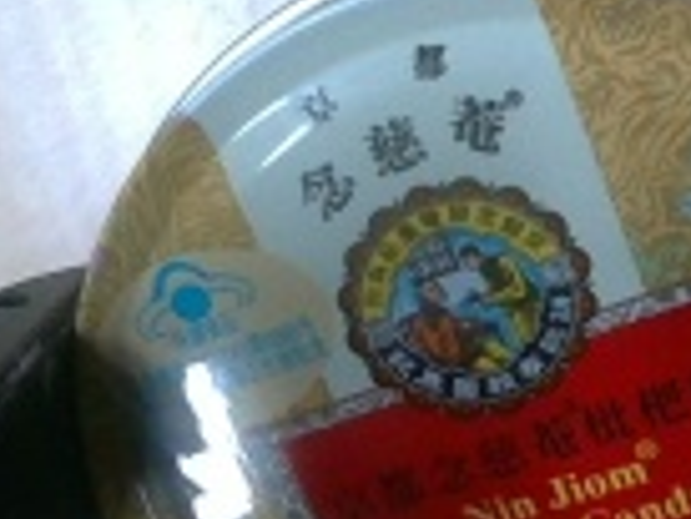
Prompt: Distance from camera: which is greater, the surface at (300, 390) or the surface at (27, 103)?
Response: As for the surface at (300, 390) and the surface at (27, 103), the farther away is the surface at (27, 103).

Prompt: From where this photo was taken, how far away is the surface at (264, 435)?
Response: Along the camera's viewing axis, the surface at (264, 435) is 0.083 meters out.

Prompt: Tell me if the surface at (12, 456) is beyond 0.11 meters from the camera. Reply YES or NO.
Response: NO

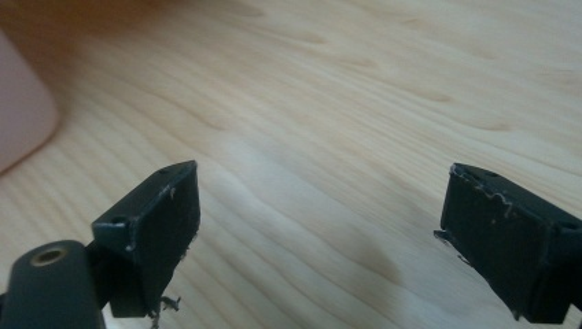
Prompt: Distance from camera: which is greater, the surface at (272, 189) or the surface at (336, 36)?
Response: As for the surface at (272, 189) and the surface at (336, 36), the farther away is the surface at (336, 36).

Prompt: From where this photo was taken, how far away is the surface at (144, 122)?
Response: Along the camera's viewing axis, the surface at (144, 122) is 0.150 meters out.

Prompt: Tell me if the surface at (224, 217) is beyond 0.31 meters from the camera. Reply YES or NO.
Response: NO

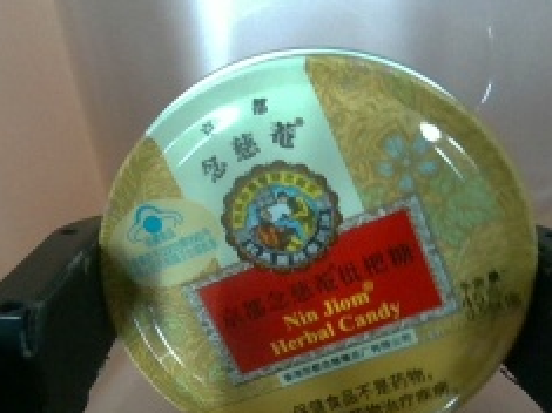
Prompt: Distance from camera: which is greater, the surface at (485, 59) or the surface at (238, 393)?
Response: As for the surface at (485, 59) and the surface at (238, 393), the farther away is the surface at (485, 59).

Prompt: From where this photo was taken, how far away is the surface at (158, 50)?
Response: Along the camera's viewing axis, the surface at (158, 50) is 0.149 meters out.

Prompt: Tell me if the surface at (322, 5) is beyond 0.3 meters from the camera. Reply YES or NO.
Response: NO

